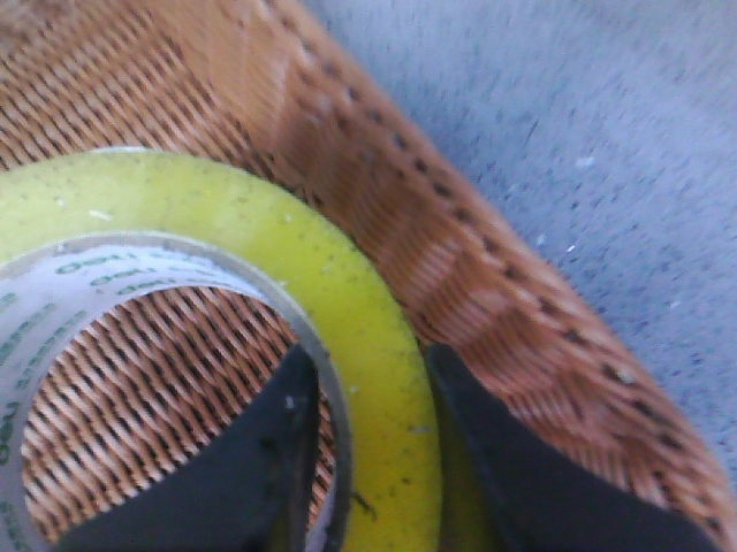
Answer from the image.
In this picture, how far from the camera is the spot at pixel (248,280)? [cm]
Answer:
9 centimeters.
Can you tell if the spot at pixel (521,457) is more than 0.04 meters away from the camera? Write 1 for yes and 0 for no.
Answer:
1
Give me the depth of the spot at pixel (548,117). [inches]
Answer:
9 inches.
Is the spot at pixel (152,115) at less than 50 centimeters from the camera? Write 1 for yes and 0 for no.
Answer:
1
